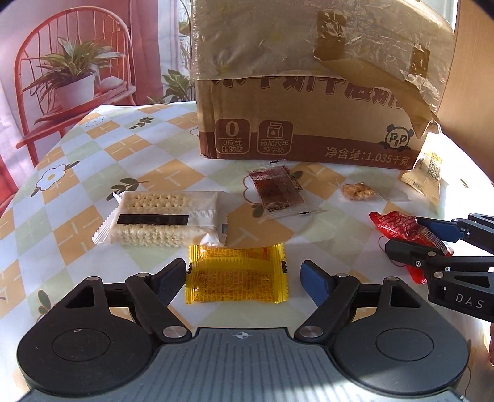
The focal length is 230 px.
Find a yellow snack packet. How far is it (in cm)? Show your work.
Pixel: (236, 274)
Edge pixels: (236, 248), (237, 301)
Apparent size = sqrt((237 - 236)^2 + (301 - 248)^2) = 53 px
Real size: about 3.6 cm
Depth = focal length * real size / apparent size = 230 * 3.6 / 53 = 15.6 cm
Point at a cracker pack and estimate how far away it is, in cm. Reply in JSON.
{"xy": [164, 216], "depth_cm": 16.9}
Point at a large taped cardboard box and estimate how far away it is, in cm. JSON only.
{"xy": [309, 102], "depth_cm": 20.2}
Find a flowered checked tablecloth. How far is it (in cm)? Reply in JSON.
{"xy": [77, 186], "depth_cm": 22.3}
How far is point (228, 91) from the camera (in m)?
0.195
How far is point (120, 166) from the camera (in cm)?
24.9
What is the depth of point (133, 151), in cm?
27.2
